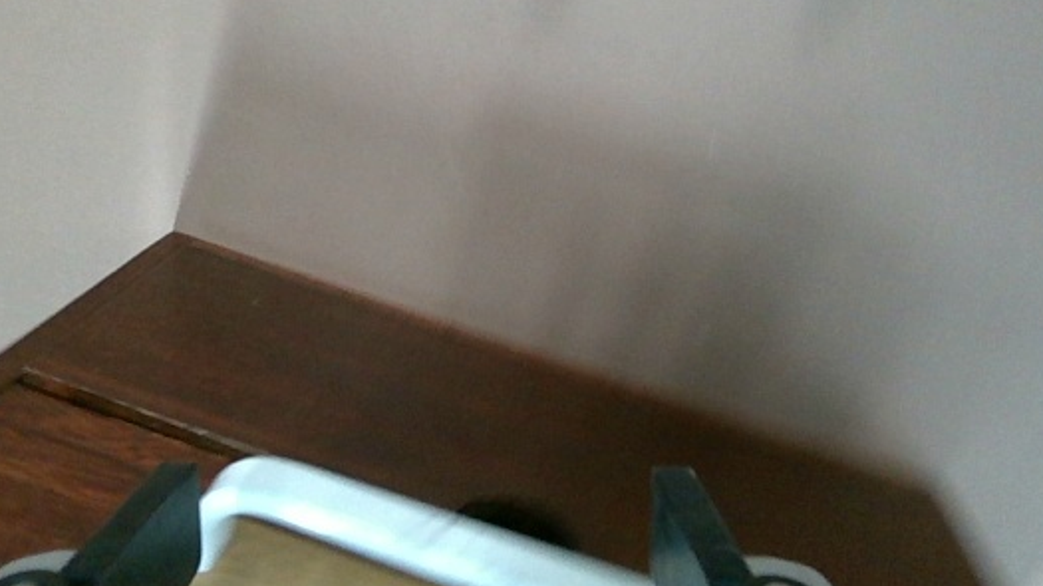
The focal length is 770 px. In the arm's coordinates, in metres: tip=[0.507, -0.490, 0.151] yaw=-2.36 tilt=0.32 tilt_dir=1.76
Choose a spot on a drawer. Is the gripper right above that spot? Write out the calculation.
Drawer: at (291, 418)
Where the gripper would land: (518, 235)
Error right in the picture: about -0.061 m
Error up in the picture: about -0.031 m
Picture right, in the arm's axes = (cos(yaw), sin(yaw)) = (cos(-2.36), sin(-2.36)) = (-0.710, -0.704)
Picture up, in the arm's axes = (-sin(yaw), cos(yaw)) = (0.704, -0.710)
Move = error right * picture right + error up * picture up = -0.061 * (-0.710, -0.704) + (-0.031) * (0.704, -0.710) = (0.021, 0.065) m
New position = tip + move = (0.507, -0.490) + (0.021, 0.065) = (0.528, -0.425) m
Length of the move = sqrt(0.021^2 + 0.065^2) = 0.068 m
Lined up (within 0.02 m)? 0.068 >= 0.02, so no
